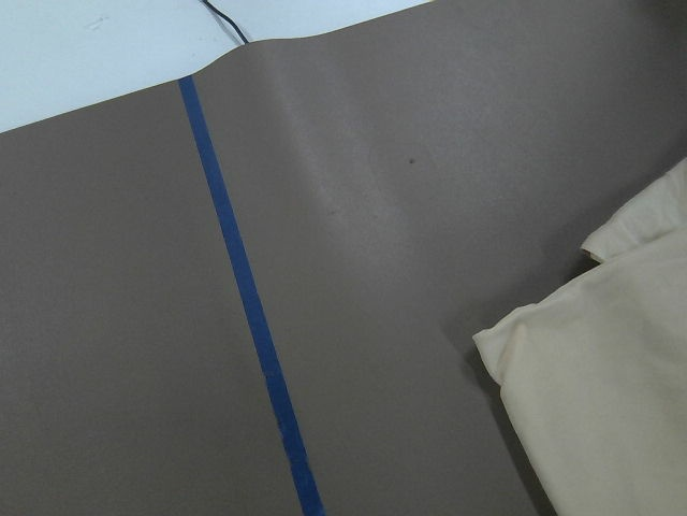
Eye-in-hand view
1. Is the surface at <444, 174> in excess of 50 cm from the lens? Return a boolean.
false
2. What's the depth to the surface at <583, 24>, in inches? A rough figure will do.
14 in
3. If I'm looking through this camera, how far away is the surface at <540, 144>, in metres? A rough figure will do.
0.32 m
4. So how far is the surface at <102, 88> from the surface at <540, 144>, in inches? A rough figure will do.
15 in
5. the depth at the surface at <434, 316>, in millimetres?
282 mm
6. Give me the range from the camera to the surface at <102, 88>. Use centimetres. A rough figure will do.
47 cm
